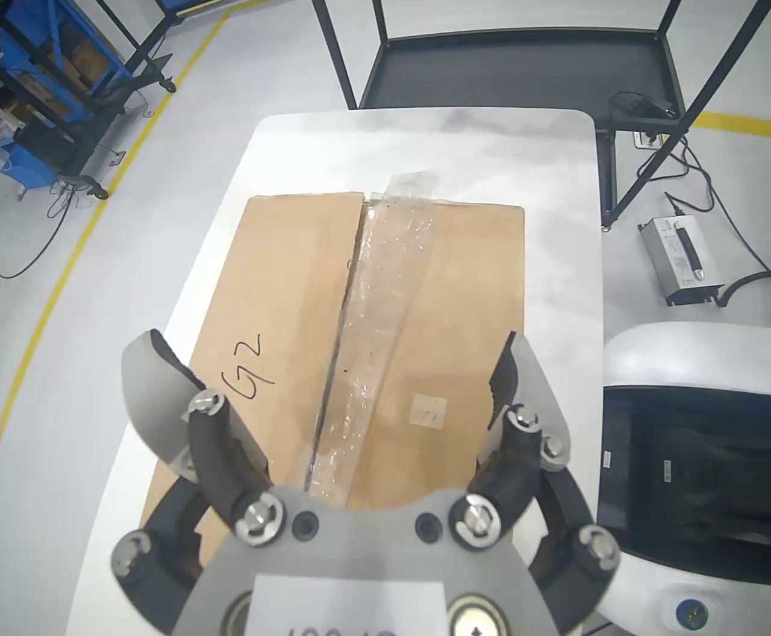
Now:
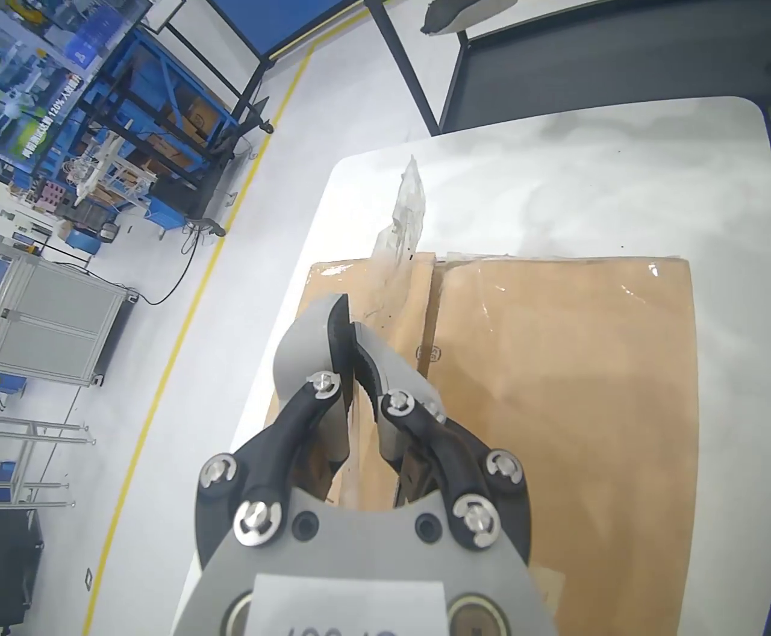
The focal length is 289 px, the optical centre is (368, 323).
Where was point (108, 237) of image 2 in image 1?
out of view
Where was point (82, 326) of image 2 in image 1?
out of view
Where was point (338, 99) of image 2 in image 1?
[253, 70]
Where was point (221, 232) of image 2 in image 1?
[103, 194]
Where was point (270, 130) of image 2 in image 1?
[171, 89]
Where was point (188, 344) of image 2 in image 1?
[56, 323]
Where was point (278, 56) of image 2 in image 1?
[187, 14]
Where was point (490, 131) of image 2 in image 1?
[402, 113]
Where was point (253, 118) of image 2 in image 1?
[151, 73]
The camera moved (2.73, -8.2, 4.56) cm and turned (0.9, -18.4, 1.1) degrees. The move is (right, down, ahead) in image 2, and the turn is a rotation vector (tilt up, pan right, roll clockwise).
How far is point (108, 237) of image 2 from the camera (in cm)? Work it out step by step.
Same point in image 1: out of view, so can't triangulate
Estimated depth ≈ 415.3 cm
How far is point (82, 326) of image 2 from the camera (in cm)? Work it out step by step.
Same point in image 1: out of view, so can't triangulate
Estimated depth ≈ 235.1 cm
